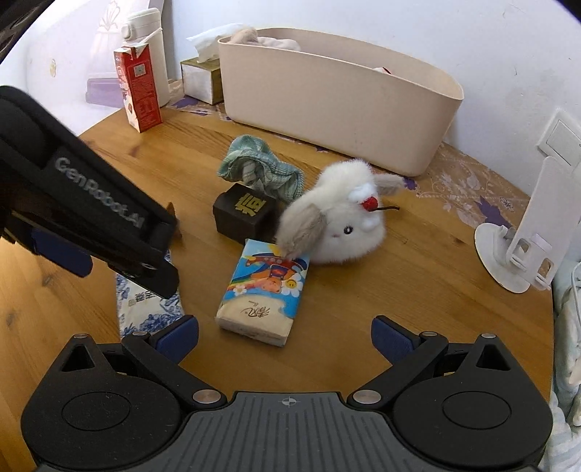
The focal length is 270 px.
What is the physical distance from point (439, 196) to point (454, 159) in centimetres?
12.6

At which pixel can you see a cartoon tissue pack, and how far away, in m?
(263, 292), 0.182 m

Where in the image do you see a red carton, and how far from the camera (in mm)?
(140, 89), 275 mm

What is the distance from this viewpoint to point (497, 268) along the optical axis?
221 millimetres

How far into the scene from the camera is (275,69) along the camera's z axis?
236 millimetres

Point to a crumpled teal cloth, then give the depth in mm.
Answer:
[260, 169], 187 mm

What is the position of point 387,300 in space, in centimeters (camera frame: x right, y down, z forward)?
(7.9, 3.4, 19.9)

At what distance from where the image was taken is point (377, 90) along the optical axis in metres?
0.212

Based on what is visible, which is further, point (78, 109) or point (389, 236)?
point (78, 109)

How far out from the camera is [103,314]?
0.573 ft

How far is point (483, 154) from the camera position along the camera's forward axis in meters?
0.344

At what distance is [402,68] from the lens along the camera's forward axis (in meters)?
0.315

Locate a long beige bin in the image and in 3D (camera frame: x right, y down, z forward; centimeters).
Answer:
[338, 105], at (5.4, -15.5, 24.6)

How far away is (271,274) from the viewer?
0.190 meters

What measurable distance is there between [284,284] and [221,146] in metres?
0.205

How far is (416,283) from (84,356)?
0.745 feet

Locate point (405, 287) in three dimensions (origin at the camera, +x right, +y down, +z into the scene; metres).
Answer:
(0.098, 0.026, 0.206)

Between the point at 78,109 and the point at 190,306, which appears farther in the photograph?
the point at 78,109

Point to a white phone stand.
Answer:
(527, 232)

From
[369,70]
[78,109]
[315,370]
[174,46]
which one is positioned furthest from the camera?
[78,109]

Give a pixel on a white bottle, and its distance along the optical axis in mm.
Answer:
(151, 44), 256 mm

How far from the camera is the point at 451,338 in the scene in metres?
0.181

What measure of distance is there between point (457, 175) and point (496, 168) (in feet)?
0.415
